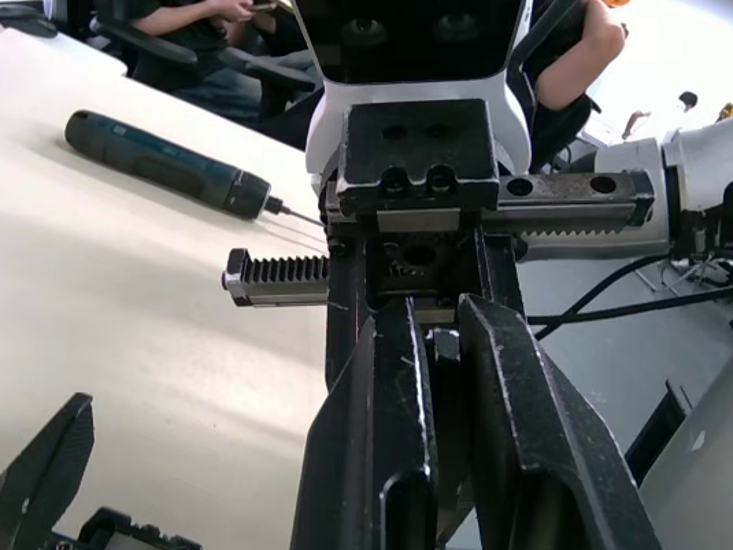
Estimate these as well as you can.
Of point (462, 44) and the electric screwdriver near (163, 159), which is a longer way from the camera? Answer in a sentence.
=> That would be the electric screwdriver near (163, 159).
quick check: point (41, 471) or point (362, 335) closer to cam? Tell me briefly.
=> Point (362, 335), I think.
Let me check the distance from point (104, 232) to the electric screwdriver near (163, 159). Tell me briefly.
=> About 9.6 cm, straight-line.
